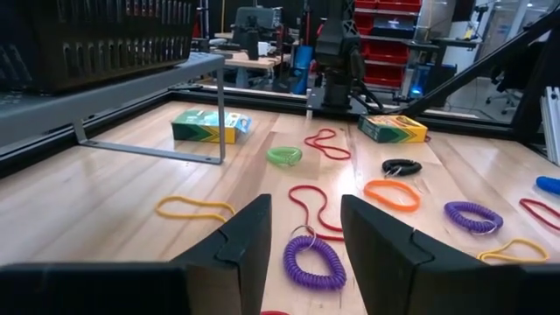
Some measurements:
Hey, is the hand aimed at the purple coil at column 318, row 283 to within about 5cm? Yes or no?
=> No
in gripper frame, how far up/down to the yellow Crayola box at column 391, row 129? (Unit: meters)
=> down by 0.061
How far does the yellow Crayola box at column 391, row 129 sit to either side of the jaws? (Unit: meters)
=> right by 0.175
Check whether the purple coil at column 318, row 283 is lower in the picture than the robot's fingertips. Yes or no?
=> Yes
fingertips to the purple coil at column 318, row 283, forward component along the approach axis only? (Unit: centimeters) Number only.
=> 6.6
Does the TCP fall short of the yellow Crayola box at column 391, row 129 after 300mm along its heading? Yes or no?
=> Yes
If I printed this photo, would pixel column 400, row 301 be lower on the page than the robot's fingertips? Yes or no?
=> Yes
